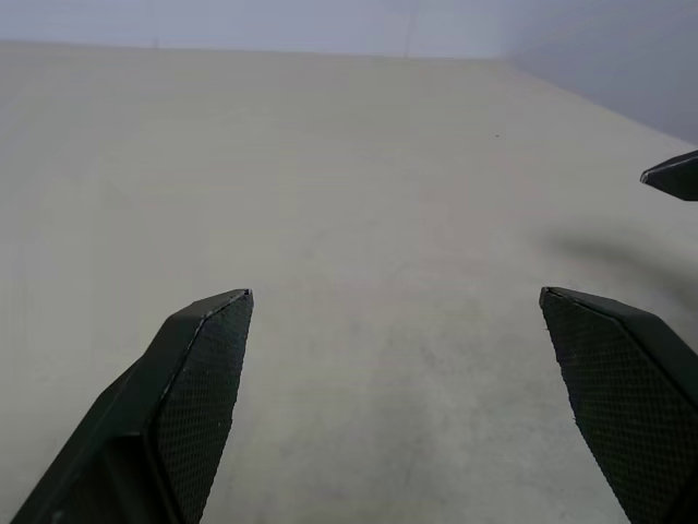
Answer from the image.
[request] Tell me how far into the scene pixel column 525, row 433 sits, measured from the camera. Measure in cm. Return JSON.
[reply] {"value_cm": 17.5}
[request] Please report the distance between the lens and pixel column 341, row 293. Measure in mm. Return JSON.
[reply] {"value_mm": 226}
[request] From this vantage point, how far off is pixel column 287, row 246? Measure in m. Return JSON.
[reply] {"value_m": 0.251}
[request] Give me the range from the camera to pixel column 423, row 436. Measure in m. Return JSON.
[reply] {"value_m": 0.168}
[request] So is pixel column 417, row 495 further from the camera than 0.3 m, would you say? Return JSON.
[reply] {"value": false}
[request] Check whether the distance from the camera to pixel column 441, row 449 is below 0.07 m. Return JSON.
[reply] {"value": false}
